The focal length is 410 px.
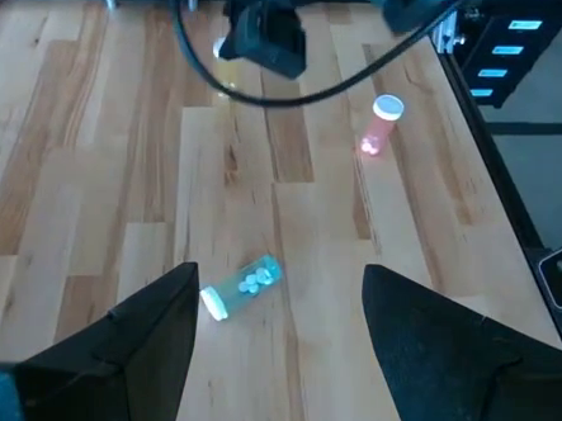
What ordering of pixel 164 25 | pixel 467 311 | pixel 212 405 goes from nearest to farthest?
pixel 467 311 < pixel 212 405 < pixel 164 25

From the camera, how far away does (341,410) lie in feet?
1.001

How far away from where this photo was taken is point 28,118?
410 millimetres

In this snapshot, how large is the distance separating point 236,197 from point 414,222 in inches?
6.64

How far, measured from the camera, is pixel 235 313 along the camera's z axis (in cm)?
33.1

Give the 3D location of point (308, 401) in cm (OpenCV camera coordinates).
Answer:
(2.0, 14.2, 30.5)

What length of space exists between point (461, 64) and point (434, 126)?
0.255m

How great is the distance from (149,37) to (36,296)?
0.338 m

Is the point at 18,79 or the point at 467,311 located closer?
the point at 467,311

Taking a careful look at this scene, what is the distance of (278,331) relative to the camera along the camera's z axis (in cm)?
32.8

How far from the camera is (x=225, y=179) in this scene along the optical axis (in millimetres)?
397

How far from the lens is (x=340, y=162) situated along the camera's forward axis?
0.423 meters

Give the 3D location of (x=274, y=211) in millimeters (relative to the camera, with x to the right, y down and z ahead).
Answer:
(-7, 1, 385)

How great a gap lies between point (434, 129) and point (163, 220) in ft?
1.006

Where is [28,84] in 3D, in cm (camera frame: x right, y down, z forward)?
(-28.0, -14.0, 43.5)

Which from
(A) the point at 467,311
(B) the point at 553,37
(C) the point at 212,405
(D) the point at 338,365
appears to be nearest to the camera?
(A) the point at 467,311

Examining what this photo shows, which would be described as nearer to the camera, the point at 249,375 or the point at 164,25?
the point at 249,375

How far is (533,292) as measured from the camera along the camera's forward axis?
1.212 ft

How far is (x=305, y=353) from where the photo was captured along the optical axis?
12.68 inches

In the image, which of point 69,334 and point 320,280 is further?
point 320,280

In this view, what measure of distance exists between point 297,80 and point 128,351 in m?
0.458

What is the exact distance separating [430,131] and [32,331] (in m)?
0.428

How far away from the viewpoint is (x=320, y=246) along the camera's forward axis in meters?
0.371
